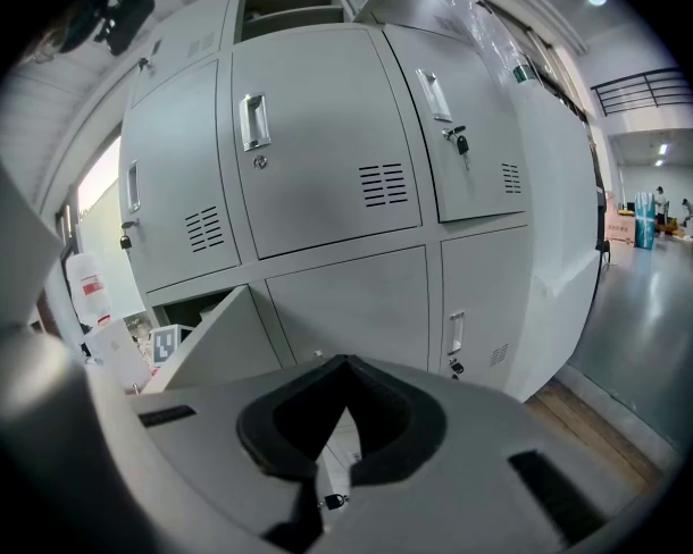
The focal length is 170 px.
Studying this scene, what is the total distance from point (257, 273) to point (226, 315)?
0.324 feet

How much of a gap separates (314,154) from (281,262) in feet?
0.541

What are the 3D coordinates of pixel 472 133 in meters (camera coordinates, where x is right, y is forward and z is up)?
(0.220, 0.203, 0.250)

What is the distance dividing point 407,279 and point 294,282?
7.07 inches

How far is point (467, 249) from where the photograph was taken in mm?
269

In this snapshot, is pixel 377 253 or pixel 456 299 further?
pixel 456 299

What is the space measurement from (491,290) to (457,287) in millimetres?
101

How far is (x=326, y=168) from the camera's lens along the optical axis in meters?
0.217

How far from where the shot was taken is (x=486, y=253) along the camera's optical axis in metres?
0.276

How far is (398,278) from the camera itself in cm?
27.0

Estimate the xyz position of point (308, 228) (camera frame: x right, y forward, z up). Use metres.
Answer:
(-0.055, 0.238, 0.069)

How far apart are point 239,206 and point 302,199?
0.319 ft

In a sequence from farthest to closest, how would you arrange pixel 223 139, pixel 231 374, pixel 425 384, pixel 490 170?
pixel 490 170 > pixel 223 139 > pixel 231 374 > pixel 425 384

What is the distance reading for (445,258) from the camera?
0.884 feet

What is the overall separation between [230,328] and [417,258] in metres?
0.275

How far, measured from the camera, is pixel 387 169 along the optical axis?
224 millimetres

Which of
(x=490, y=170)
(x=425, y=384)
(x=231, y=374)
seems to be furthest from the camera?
(x=490, y=170)

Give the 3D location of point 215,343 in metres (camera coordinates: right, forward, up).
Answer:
(-0.116, 0.125, -0.059)

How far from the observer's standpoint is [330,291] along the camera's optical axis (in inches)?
10.43

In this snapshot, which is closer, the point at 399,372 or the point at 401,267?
the point at 399,372

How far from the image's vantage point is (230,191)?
210mm

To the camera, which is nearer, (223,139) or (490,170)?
(223,139)

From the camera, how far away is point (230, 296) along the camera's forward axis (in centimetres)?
20.0
